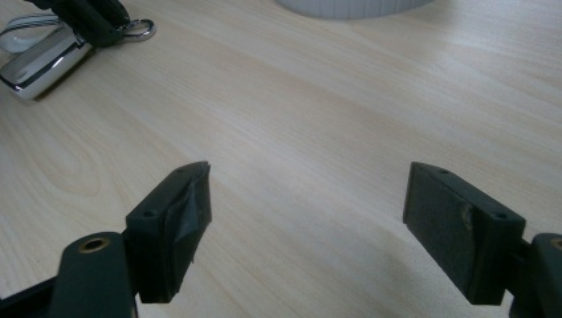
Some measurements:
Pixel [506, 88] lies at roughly 0.153 metres from the camera.
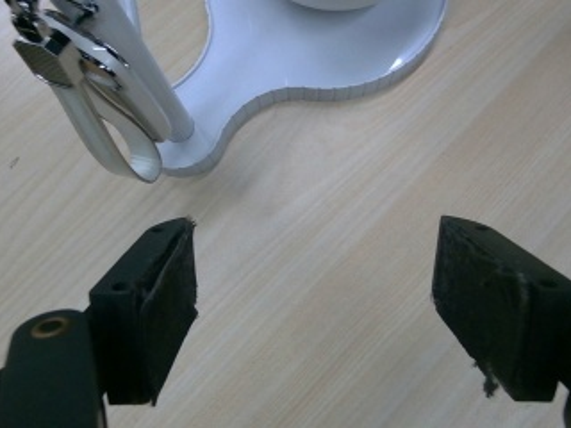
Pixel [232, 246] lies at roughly 0.244 metres from the camera.
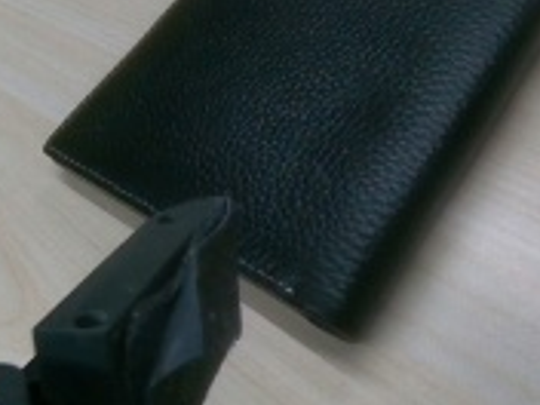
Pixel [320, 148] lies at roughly 0.158 metres from the camera.
